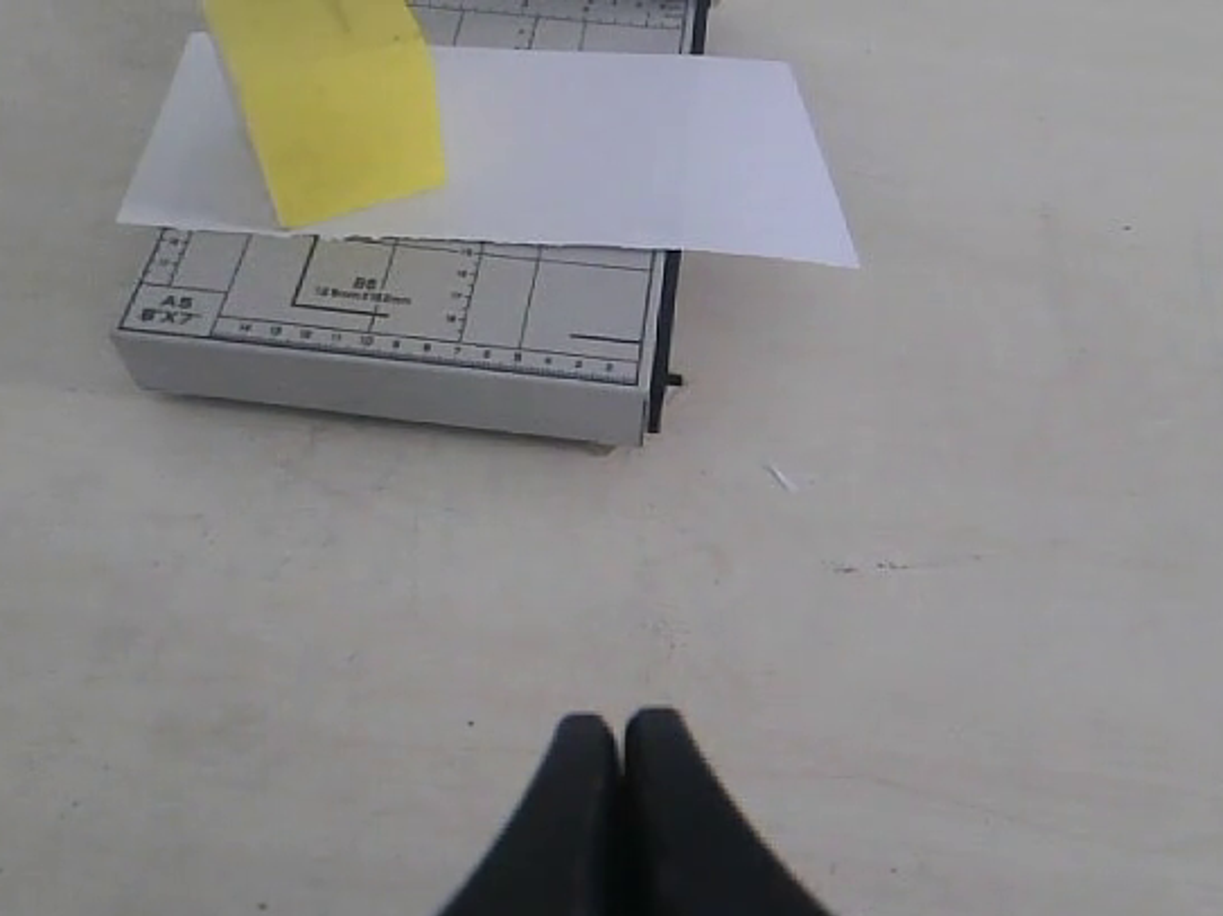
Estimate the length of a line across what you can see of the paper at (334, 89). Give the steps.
True span ≈ 6.1 cm
Opposite edges: (243, 117), (429, 62)
Span in pixels = √((429 - 243)² + (117 - 62)²) = 194 px
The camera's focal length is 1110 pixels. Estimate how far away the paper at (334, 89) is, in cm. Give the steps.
Depth = focal length · true span / span in pixels = 1110 · 6.1 / 194 = 34.9 cm
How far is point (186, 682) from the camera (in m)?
0.343
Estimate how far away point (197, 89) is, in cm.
43.2
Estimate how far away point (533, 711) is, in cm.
34.0
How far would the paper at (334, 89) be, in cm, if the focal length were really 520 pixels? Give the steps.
Depth = focal length · true span / span in pixels = 520 · 6.1 / 194 = 16.4 cm
